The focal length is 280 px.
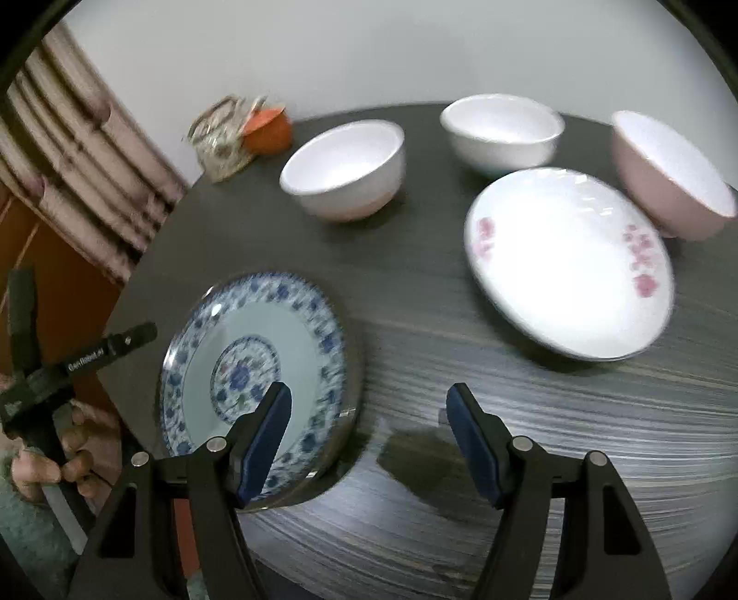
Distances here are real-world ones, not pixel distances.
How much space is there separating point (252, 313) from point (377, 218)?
143 millimetres

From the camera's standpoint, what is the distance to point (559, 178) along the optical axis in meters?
0.187

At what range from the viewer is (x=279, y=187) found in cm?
34.2

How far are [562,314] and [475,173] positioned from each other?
0.168 m

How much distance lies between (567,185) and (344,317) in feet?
0.724

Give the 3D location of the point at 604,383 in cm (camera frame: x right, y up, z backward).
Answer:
(15.1, -4.4, -13.6)

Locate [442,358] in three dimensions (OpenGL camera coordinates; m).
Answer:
(0.046, -0.028, -0.182)

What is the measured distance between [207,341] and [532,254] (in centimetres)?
28.6

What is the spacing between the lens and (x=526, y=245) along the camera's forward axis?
0.193m

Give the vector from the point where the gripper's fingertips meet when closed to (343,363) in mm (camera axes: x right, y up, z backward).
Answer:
(-19, 6, -50)

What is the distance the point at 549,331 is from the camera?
0.156m

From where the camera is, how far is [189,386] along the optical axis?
0.710ft

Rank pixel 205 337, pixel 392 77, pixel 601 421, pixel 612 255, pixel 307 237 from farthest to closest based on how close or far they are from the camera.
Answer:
pixel 392 77
pixel 307 237
pixel 205 337
pixel 612 255
pixel 601 421

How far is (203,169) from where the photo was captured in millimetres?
412

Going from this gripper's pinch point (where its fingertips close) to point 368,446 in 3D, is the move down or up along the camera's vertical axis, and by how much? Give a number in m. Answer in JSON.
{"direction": "down", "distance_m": 0.047}

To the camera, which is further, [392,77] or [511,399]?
[392,77]

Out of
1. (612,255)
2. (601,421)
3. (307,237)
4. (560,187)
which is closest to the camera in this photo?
(601,421)

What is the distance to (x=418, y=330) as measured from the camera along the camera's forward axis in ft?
0.641

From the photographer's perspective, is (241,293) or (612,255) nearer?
(612,255)

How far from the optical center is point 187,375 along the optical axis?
221 millimetres

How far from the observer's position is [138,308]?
0.343 metres

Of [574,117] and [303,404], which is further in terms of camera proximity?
[574,117]

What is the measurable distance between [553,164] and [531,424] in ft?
0.857

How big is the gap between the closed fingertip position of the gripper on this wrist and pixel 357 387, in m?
0.044

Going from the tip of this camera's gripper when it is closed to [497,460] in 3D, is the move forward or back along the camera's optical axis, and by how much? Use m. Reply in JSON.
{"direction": "back", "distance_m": 0.062}

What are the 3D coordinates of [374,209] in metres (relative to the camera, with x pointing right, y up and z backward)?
(0.002, 0.094, -0.240)

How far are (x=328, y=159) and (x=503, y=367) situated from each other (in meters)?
0.257
